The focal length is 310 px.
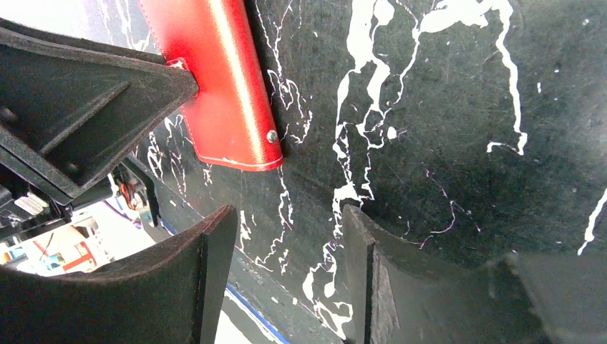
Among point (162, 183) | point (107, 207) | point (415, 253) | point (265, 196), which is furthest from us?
point (107, 207)

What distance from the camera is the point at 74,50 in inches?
4.91

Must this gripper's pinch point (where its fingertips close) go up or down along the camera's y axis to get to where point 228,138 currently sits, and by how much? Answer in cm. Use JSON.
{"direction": "up", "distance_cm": 3.7}

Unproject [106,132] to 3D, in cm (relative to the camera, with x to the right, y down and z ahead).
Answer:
(-9.4, -2.0, 14.6)

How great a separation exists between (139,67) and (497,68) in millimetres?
147

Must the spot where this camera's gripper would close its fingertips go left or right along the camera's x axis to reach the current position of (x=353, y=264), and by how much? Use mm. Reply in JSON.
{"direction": "right", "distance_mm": 27}

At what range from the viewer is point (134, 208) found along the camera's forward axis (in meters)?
0.396

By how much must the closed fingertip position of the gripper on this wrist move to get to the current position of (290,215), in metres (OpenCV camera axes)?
(0.000, 0.006, 0.037)

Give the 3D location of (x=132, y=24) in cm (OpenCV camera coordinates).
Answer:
(-12.6, -11.1, 22.6)

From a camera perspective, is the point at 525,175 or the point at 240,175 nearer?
the point at 525,175

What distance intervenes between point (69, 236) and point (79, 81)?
705 millimetres

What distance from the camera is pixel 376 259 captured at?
8.6 cm

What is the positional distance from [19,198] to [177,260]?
88 mm

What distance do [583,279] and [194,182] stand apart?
0.842 feet

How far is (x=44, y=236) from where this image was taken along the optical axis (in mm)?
669

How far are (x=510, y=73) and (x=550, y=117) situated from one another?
1.7 centimetres

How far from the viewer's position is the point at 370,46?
114 mm

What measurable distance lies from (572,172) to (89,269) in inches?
31.77

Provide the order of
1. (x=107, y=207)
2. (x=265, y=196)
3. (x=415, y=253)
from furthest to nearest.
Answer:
(x=107, y=207)
(x=265, y=196)
(x=415, y=253)

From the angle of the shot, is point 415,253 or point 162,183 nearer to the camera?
point 415,253

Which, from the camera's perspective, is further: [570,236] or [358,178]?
[358,178]

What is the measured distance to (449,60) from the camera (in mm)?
98

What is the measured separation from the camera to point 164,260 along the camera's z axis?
0.080 m

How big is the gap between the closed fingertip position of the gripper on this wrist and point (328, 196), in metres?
0.023

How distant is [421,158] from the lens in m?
0.117

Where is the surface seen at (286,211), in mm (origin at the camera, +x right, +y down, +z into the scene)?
(-10, 22, 187)

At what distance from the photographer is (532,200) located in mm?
98
